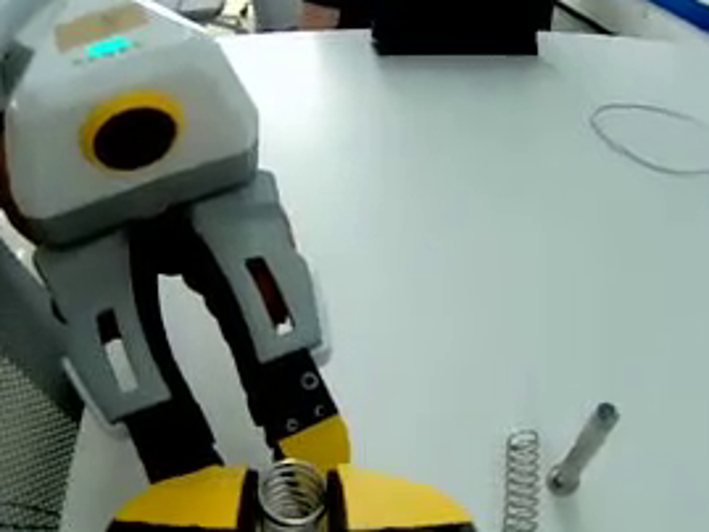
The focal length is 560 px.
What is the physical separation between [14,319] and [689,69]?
900 mm

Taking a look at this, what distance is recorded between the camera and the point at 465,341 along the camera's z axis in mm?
314

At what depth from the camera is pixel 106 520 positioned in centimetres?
21.8

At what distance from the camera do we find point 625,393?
0.282m

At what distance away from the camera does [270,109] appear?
54.5cm

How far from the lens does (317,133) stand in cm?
50.6

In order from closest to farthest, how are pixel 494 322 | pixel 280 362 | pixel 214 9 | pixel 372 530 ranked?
1. pixel 372 530
2. pixel 280 362
3. pixel 494 322
4. pixel 214 9

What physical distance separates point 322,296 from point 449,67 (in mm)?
428

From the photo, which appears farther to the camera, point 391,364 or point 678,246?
point 678,246

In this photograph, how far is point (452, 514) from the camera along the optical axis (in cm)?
9.0

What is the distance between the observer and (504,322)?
0.326 meters

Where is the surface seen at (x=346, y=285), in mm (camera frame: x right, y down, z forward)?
(-5, 12, 347)

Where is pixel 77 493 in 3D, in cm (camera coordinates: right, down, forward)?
(-12.8, 11.3, 22.6)

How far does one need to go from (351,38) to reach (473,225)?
447mm

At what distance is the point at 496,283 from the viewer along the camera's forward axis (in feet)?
1.155

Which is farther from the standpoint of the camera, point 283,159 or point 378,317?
point 283,159

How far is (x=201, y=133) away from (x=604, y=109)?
1.822 ft

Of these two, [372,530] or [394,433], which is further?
[394,433]

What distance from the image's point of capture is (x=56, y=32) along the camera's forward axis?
12.3 cm

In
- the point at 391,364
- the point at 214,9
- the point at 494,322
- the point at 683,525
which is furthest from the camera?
the point at 214,9

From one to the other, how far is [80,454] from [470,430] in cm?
19.5

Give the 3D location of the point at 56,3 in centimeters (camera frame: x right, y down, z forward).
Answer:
(-8.5, -7.5, 13.0)

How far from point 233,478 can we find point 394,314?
0.753ft
